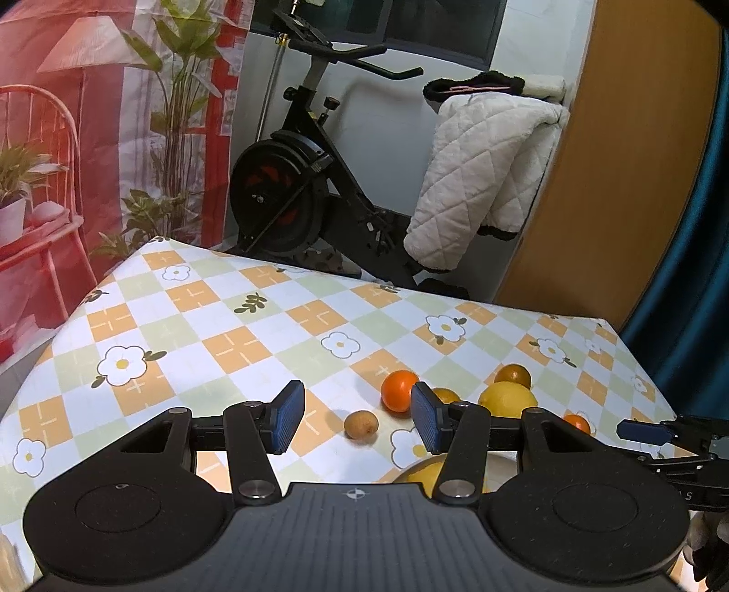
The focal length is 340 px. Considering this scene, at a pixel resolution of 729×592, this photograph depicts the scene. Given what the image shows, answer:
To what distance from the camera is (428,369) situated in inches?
14.85

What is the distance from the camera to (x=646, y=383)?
1.433ft

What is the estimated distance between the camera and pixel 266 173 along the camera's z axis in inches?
46.58

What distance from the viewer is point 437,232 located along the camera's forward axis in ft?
2.683

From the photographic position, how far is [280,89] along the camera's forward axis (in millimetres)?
1282

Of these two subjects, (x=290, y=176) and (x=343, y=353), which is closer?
(x=343, y=353)

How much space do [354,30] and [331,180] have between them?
0.811 m

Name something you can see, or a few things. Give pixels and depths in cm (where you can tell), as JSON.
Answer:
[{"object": "small brown fruit", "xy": [360, 424], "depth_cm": 27.3}, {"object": "red printed hanging", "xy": [69, 137]}]

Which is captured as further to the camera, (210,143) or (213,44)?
(210,143)

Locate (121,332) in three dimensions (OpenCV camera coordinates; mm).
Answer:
(-260, 26, 310)

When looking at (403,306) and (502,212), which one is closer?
(403,306)

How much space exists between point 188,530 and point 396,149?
4.511ft

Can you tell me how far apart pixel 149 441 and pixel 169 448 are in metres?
0.015

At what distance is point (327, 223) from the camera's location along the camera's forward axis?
1.232 meters

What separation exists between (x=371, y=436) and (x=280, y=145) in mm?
1110

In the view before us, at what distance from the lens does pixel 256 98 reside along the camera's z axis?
1.245 metres

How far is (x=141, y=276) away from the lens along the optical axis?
1.294 ft

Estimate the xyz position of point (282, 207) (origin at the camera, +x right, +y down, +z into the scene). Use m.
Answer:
(-0.277, -0.373, 1.209)
